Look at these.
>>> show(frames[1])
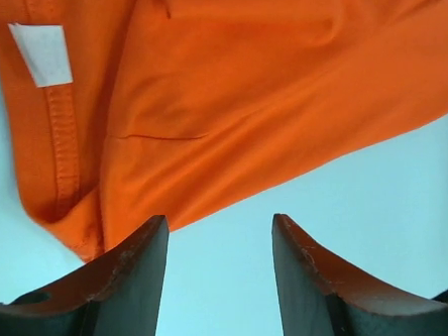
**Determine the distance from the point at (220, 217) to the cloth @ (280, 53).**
~4.2 inches.

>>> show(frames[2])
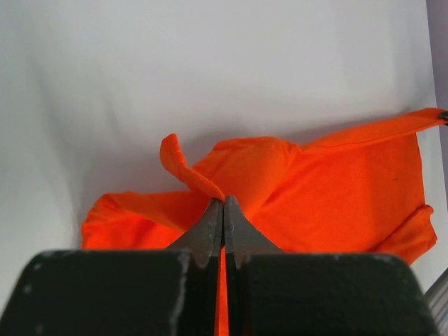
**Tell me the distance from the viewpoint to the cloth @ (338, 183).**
~15.9 inches.

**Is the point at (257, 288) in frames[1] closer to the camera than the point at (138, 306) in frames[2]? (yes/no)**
No.

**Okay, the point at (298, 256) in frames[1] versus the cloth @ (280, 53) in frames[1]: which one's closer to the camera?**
The point at (298, 256) in frames[1].

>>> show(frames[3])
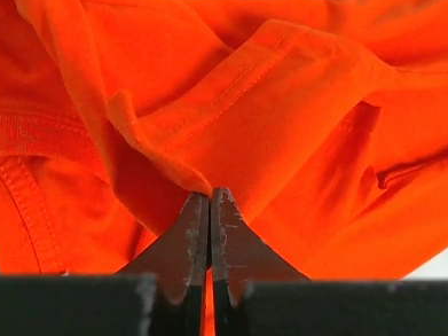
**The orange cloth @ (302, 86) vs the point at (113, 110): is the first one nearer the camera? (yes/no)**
No.

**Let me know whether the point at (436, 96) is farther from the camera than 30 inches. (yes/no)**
No.

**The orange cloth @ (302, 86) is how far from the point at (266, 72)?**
~0.8 inches.

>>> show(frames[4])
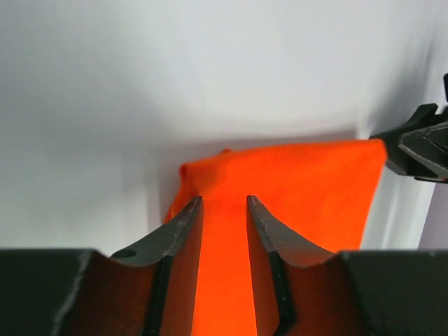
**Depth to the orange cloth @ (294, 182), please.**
~8.7 inches.

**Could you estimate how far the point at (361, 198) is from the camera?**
~11.5 inches.

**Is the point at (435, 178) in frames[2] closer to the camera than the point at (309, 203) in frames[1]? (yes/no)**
No.

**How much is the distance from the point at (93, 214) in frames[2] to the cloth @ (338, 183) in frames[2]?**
~12.9 inches.

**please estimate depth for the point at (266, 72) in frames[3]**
~9.3 inches.

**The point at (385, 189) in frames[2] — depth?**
~18.7 inches.

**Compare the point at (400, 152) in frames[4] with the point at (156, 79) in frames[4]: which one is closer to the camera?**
The point at (156, 79) in frames[4].

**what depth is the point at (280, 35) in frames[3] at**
~9.6 inches.

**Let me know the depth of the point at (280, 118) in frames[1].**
~9.7 inches.

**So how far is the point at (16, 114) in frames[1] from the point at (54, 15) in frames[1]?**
~1.9 inches.

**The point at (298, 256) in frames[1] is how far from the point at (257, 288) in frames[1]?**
~8.0 inches.

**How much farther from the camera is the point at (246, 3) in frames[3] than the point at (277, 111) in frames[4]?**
1.8 inches.

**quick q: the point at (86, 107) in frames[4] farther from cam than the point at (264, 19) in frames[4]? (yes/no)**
No.

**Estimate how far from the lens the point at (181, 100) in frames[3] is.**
~8.8 inches.

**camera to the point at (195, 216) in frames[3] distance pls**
~4.6 inches.

